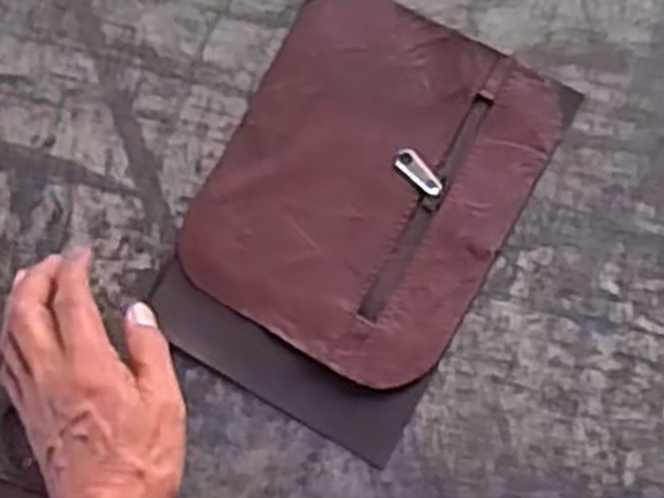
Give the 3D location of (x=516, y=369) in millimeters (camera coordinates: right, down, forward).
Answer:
(97, 63, 527)

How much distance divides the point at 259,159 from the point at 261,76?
48 mm

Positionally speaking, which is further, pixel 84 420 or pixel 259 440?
pixel 259 440

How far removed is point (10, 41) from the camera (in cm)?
58.6

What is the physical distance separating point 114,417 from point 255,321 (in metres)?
0.103

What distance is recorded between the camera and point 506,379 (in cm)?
52.7

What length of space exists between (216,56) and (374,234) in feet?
0.452

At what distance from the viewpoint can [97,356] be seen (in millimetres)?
487

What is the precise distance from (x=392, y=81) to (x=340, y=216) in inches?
3.13

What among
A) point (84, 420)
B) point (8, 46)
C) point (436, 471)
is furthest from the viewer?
point (8, 46)

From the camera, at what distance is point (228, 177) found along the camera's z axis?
0.558 meters

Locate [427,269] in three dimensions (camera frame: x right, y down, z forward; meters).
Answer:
(0.051, 0.011, 0.534)

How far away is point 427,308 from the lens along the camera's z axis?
53.3 centimetres

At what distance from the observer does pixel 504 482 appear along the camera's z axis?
1.710 ft

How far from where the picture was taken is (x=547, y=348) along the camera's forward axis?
1.724 ft

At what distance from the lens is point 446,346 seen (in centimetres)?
53.1

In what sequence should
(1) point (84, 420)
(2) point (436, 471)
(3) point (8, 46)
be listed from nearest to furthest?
(1) point (84, 420) < (2) point (436, 471) < (3) point (8, 46)

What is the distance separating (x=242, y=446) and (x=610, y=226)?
0.230m

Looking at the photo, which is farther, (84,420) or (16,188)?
(16,188)

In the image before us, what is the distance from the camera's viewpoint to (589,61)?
541 millimetres

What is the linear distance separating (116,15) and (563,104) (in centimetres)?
26.0

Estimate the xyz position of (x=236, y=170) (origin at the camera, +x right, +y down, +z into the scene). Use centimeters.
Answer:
(-5.3, -4.4, 55.7)

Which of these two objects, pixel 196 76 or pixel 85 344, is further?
pixel 196 76
